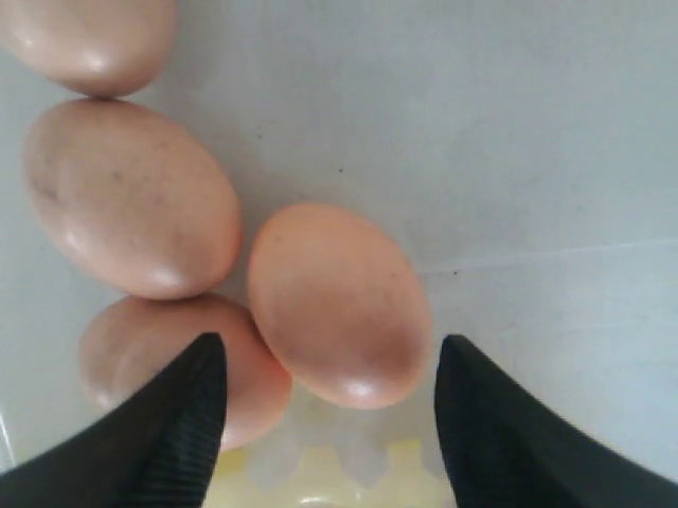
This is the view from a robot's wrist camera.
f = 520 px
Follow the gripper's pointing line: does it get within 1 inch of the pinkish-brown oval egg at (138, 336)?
no

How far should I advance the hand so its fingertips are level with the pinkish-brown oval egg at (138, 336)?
Approximately 0.012 meters.

